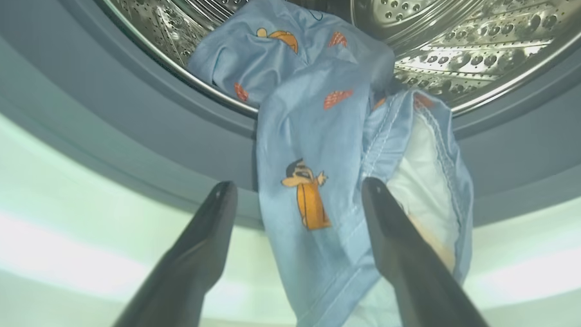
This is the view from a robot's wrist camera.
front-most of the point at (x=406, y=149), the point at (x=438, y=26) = point at (x=406, y=149)
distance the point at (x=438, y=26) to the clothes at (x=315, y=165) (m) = 0.355
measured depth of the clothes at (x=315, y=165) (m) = 0.139
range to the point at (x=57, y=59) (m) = 0.132
